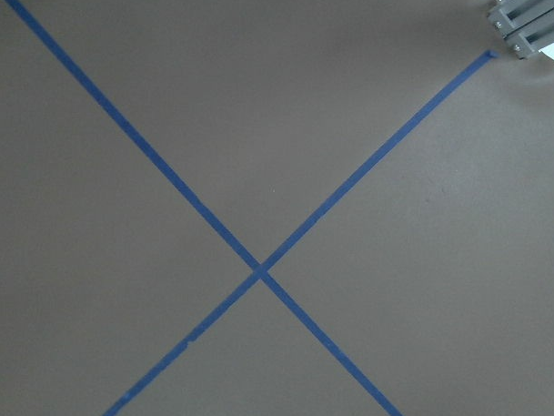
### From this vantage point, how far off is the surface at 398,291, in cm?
Somewhere near 46.3 centimeters.

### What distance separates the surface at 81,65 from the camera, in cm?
It's about 42.3 centimeters away.

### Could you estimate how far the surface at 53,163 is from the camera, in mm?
421 millimeters, roughly.

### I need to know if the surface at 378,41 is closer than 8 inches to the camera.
No.

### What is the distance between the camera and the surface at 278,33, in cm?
I'd estimate 44.6 centimeters.

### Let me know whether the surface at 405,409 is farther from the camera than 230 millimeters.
Yes.

